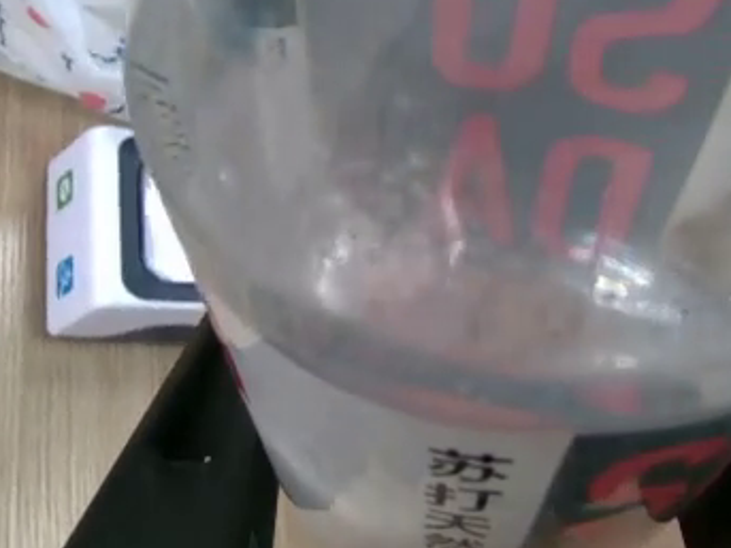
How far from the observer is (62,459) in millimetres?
343

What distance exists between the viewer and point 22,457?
332mm

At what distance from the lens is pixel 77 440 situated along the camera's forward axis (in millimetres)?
350

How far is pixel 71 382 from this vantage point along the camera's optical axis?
35.6 centimetres

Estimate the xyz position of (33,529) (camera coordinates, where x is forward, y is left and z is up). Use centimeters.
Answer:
(32.6, 15.2, -11.7)

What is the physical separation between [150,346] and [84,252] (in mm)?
73

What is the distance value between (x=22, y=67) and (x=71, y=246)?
0.104 metres

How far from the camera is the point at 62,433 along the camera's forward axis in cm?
34.6

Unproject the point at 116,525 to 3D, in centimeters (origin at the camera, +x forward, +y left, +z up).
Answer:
(7.4, 2.6, -2.6)

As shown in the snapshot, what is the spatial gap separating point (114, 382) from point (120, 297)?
6.7 centimetres

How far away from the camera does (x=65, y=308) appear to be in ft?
1.120

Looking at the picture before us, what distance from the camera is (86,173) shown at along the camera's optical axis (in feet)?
1.130

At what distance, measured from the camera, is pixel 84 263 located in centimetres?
33.4

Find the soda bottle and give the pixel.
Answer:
(570, 220)

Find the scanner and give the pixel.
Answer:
[111,242]
